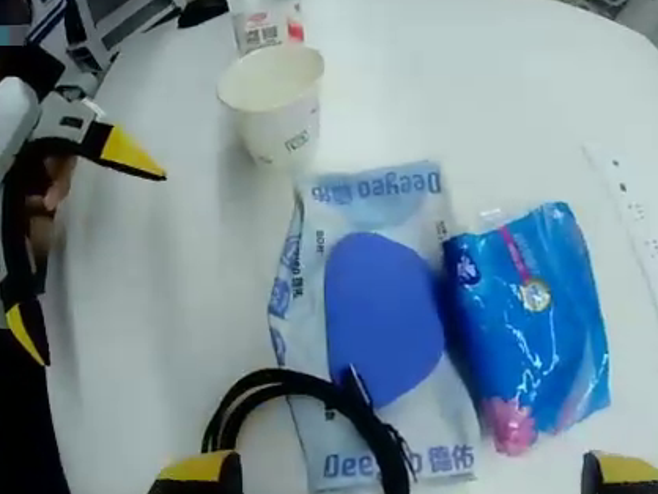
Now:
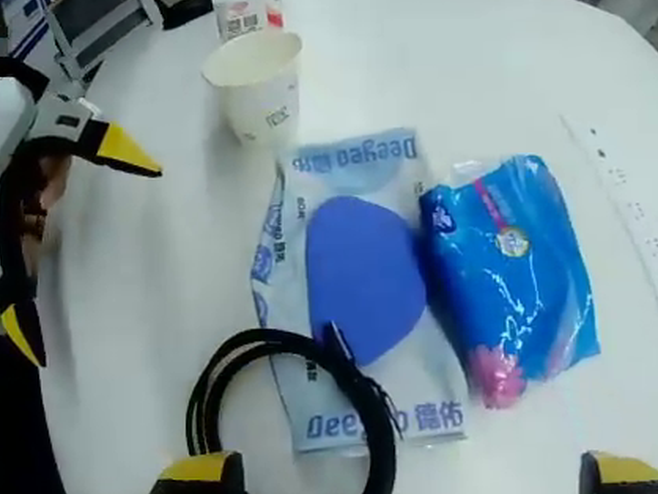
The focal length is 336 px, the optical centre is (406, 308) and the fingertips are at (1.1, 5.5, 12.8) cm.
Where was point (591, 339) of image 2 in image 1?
[603, 393]
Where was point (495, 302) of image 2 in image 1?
[514, 357]
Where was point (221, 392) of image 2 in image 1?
[236, 428]
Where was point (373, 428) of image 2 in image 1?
[389, 470]
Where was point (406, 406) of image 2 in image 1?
[421, 449]
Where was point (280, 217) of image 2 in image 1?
[299, 251]
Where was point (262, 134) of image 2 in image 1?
[279, 158]
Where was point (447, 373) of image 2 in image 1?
[462, 419]
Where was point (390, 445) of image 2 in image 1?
[405, 486]
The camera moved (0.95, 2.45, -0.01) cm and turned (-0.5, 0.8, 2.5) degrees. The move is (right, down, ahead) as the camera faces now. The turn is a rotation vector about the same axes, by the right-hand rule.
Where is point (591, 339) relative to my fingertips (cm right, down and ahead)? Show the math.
In image 1: (603, 393)
Lens distortion: too large to triangulate
Estimated depth ~ 15.7 cm
Right of the camera ~ 9.7 cm
Down from the camera ~ 1.6 cm
From the fingertips = (right, down, depth) - fingertips = (9.7, 1.6, 15.7) - (1.1, 5.5, 12.8) = (8.6, -3.9, 2.9) cm
If I closed now, would that point be between the fingertips? no
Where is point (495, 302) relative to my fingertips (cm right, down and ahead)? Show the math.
In image 1: (514, 357)
Lens distortion: small
Corrected for the turn = (514, 357) rotated by (0.5, -0.8, -2.5) degrees = (511, 349)
Disparity in y = 349 - 302 = 47 px
Pixels from centre = 349 - 308 = 41 px
Depth = (focal length * move down - pixels from centre * move ahead) / disparity = (336 * 2.45 - 41 * (-0.01)) / 47 = (823.2 - (-0.41)) / 47 = 823.61 / 47 = 17.5 cm
Right of the camera = (x - centre x) * depth / focal length = (495 - 406) * 17.5 / 336 = 4.6 cm
Down from the camera = (y - centre y) * depth / focal length = (302 - 308) * 17.5 / 336 = -0.3 cm
From the fingertips = (right, down, depth) - fingertips = (4.6, -0.3, 17.5) - (1.1, 5.5, 12.8) = (3.5, -5.8, 4.7) cm
If I closed now, would that point be between the fingertips? no
